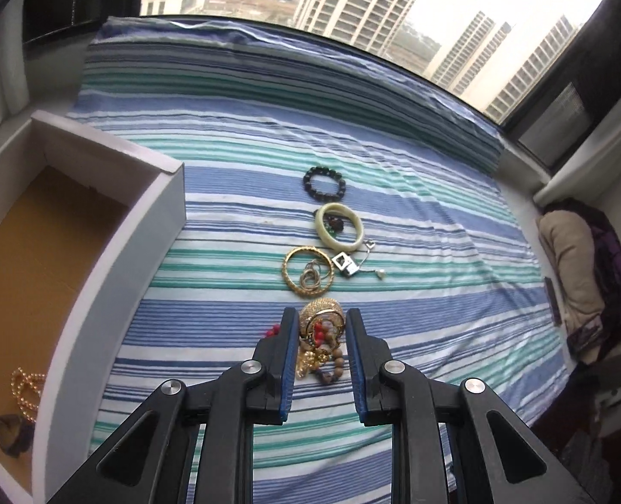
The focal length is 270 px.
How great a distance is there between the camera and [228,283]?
28.8 cm

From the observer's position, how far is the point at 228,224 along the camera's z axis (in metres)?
0.321

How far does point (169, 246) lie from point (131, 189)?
82mm

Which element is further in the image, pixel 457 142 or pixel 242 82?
pixel 457 142

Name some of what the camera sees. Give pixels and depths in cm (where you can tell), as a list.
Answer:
- white box (168,204): 22.9 cm
- pearl string (25,388)

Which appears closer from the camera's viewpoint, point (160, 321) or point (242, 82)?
point (160, 321)

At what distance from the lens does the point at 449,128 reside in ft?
1.931

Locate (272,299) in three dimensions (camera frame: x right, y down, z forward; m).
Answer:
(-0.043, 0.054, 0.297)

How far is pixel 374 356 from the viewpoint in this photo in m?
0.081

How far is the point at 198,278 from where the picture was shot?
277 mm

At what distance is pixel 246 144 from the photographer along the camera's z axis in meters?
0.402

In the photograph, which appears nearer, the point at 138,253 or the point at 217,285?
the point at 138,253

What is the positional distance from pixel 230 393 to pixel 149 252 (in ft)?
0.712

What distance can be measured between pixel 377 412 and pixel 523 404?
1.775ft

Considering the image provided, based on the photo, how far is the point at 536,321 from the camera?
458 mm

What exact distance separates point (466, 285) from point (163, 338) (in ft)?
1.535

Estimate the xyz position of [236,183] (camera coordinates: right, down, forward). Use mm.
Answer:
(-104, -95, 354)

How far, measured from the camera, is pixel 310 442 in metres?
0.229
